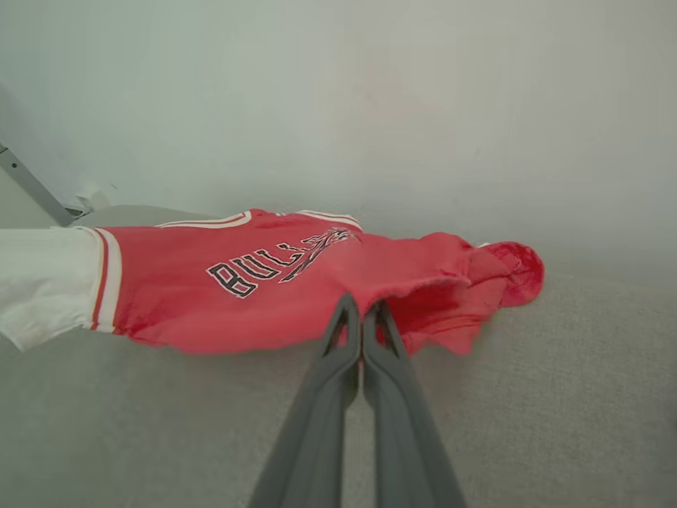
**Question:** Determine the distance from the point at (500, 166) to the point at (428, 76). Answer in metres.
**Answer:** 0.164

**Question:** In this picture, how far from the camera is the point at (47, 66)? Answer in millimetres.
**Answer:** 794

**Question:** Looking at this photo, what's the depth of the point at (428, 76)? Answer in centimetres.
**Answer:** 44.3

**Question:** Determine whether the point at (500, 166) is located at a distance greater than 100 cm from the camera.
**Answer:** no

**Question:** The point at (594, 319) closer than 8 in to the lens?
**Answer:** no

